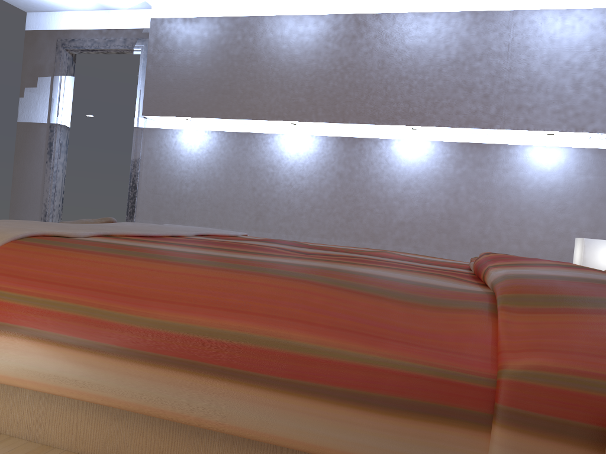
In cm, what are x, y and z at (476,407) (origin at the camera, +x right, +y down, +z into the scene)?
(32, 33, 97)

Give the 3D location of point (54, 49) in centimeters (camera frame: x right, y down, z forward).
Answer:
(-238, -170, 503)

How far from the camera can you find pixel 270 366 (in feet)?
3.51

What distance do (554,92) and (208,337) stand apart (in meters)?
3.32

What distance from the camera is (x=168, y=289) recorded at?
1.20m

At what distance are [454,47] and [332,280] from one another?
309 cm

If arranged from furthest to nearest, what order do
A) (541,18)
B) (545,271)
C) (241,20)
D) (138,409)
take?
1. (241,20)
2. (541,18)
3. (545,271)
4. (138,409)

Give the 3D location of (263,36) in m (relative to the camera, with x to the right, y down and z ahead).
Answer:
(-0.31, -1.52, 4.18)

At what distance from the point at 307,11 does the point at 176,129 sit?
152 centimetres

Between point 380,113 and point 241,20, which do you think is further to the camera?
point 241,20

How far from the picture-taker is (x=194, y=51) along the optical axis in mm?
4354

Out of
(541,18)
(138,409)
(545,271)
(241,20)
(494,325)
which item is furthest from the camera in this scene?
(241,20)

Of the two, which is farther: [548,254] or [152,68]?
[152,68]

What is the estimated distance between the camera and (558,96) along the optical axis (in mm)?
3560

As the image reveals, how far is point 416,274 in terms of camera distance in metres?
1.41

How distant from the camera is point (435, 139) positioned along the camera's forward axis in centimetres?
401

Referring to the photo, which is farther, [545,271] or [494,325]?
[545,271]

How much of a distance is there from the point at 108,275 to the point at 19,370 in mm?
298

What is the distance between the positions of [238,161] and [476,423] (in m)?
3.72

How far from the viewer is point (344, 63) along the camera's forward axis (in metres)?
3.99

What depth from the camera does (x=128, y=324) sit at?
3.81 ft

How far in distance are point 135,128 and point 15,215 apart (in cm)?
156

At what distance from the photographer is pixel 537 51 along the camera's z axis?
142 inches
